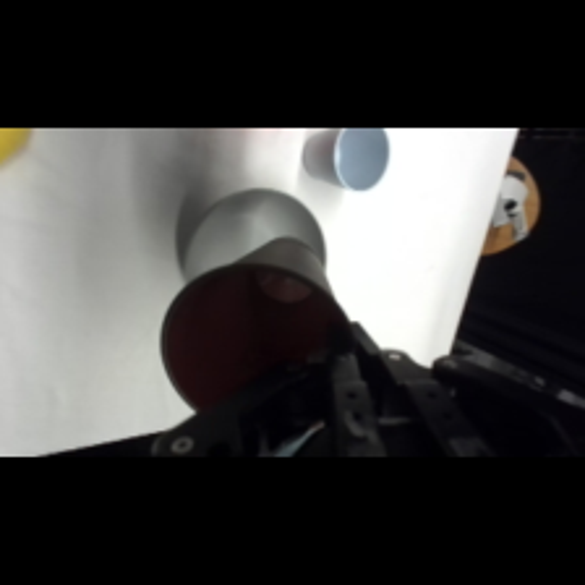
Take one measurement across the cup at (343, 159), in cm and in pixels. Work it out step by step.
Actual span: about 10.3 cm
Opposite edges: (304, 159), (387, 159)
Span in pixels = 387 - 304 = 83 px
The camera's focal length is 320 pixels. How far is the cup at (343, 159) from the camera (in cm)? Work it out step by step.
Distance from the camera = focal length * actual span / span in pixels = 320 * 10.3 / 83 = 39.7 cm
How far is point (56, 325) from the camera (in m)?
0.34
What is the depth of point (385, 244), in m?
0.53
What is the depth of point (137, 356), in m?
0.39
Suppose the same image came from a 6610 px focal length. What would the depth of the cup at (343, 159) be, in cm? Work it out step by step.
Distance from the camera = focal length * actual span / span in pixels = 6610 * 10.3 / 83 = 820.3 cm
